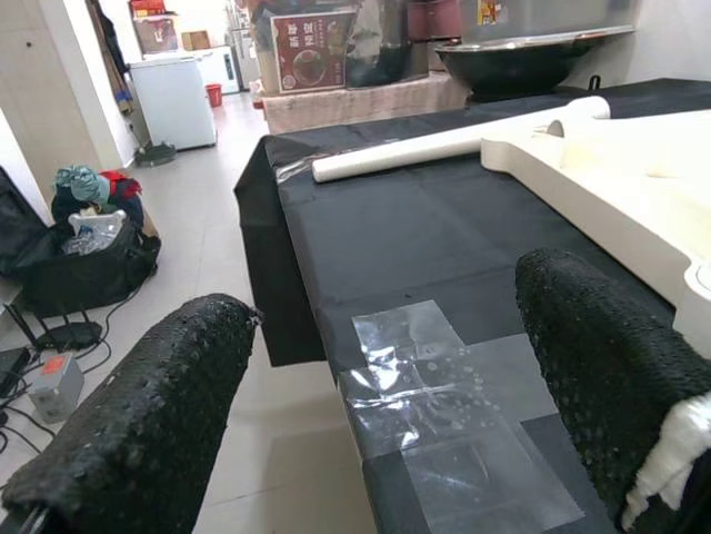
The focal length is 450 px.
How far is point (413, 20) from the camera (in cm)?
122.7
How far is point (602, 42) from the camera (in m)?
0.98
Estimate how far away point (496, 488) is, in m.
0.18
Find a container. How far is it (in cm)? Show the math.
Pixel: (487, 19)
Edge pixels: (462, 21), (632, 21)
Span in pixels = 632 - 462 = 170 px
Real span ≈ 36.5 cm
Depth = focal length × real span / span in pixels = 450 × 36.5 / 170 = 96.6 cm
